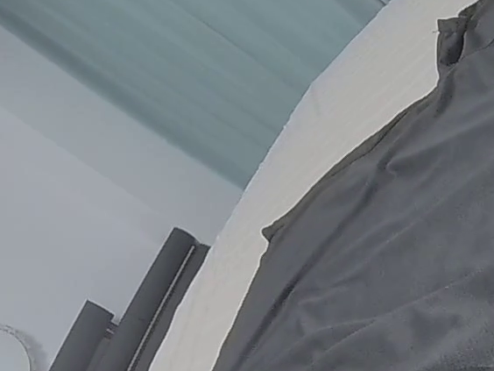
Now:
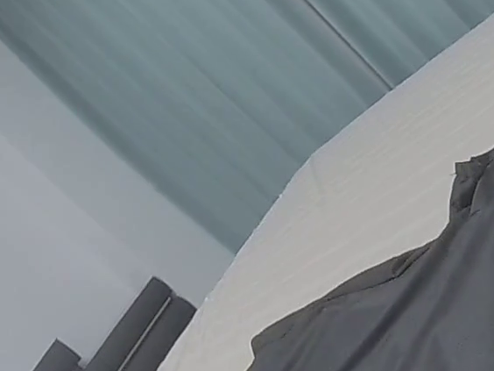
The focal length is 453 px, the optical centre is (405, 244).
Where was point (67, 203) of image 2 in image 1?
[82, 167]
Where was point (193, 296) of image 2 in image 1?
[210, 237]
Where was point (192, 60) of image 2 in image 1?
[184, 5]
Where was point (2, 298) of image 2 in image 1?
[30, 268]
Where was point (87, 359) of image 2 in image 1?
[119, 315]
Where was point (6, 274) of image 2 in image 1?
[31, 245]
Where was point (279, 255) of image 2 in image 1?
[280, 180]
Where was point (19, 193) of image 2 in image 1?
[33, 164]
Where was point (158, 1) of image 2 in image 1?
out of view
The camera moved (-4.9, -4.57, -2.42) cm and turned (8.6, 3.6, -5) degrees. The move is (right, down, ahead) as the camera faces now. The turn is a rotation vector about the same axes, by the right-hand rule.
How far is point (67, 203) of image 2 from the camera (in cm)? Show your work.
Same point in image 1: (82, 167)
Lens distortion: too large to triangulate
Depth ~ 221.2 cm
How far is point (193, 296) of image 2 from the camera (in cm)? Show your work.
Same point in image 1: (210, 237)
Lens distortion: too large to triangulate
Depth ~ 260.8 cm
